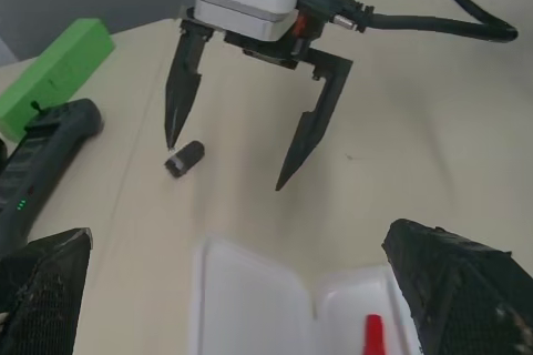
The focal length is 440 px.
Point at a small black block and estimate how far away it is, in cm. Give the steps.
Position in the image: (184, 160)
Edges: (170, 171), (202, 143)
Size in the image = sqrt((202 - 170)^2 + (171 - 143)^2) = 43 px
True size ≈ 4.1 cm
Depth = focal length * true size / size in the image = 440 * 4.1 / 43 = 42.0 cm
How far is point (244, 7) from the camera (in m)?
0.188
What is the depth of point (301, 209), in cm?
33.8
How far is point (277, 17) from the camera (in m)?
0.185
